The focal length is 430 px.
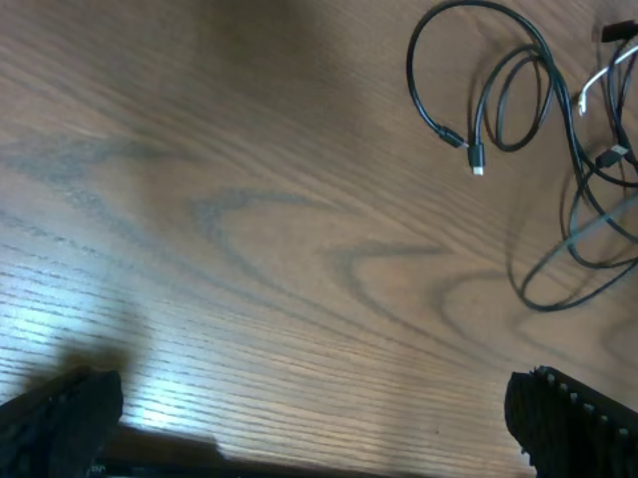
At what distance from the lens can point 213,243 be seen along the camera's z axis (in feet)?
0.967

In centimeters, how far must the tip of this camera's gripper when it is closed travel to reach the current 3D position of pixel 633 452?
5.8

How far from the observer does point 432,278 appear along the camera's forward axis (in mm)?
368

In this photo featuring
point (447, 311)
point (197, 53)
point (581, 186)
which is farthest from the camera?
point (581, 186)

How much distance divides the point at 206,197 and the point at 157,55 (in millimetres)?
94

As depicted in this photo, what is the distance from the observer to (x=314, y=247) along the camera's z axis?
0.324 meters

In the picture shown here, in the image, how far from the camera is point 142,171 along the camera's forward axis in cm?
27.4

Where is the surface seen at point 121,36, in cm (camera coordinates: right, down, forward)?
(-12.1, -12.5, 26.3)

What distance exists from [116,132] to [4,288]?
11.4 centimetres

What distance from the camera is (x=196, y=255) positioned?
0.291 metres

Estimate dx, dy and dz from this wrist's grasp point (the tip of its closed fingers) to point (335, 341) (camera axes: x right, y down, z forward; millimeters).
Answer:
(14, 46, 242)

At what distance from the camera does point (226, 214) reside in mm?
296

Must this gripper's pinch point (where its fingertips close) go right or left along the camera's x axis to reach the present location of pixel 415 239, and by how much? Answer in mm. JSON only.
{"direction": "right", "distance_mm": 81}

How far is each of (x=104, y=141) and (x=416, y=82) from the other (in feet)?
0.774

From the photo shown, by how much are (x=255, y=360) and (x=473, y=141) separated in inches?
10.02

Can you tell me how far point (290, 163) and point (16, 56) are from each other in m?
0.174

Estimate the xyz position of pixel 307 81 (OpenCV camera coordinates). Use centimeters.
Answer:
(-0.8, -11.4, 31.1)

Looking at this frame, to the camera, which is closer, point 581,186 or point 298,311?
point 298,311

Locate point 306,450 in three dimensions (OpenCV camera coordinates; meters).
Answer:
(-0.010, 0.165, 0.335)

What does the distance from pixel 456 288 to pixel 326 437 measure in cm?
16.6

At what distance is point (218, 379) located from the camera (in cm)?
30.4

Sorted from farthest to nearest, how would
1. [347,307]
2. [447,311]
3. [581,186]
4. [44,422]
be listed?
[581,186] > [447,311] > [347,307] > [44,422]

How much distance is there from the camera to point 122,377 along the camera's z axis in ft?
0.916

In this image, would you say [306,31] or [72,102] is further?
[306,31]

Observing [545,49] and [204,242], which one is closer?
[204,242]

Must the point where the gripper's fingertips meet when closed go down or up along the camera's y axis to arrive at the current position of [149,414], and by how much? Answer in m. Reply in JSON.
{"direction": "down", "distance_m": 0.084}

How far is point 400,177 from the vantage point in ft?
1.141
